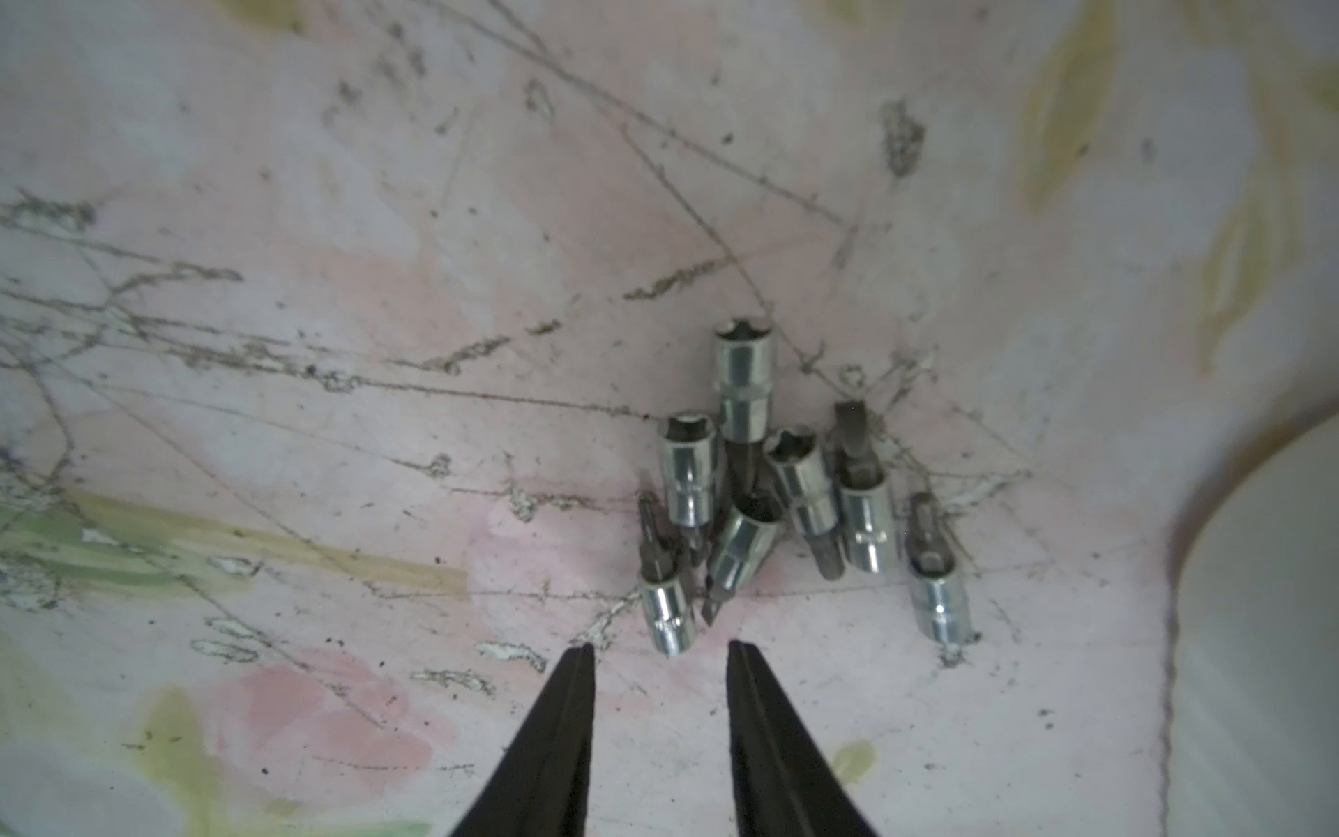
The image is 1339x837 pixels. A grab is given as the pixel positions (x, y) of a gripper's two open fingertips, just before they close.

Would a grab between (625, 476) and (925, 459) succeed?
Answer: Yes

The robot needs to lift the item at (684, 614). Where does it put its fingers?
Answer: [[576, 515], [942, 448]]

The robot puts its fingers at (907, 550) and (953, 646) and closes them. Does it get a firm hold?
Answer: No

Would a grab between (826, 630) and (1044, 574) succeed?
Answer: Yes

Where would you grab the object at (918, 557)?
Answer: [[831, 608], [1032, 555]]

